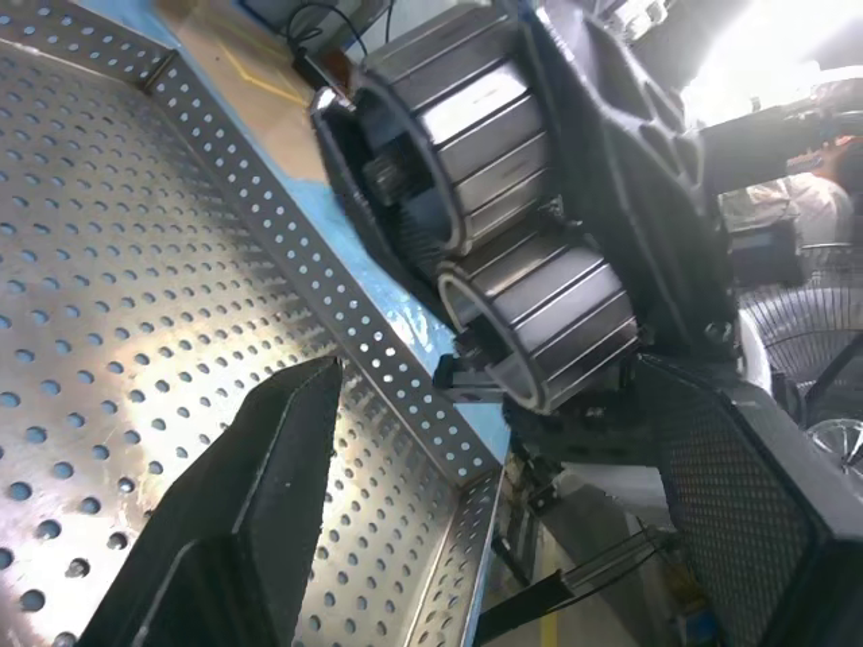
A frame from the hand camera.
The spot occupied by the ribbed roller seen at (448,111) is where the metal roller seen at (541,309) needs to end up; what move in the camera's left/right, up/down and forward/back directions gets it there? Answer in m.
0.016 meters left / 0.027 meters up / 0.014 meters back
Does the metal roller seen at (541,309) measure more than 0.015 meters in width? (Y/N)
Y
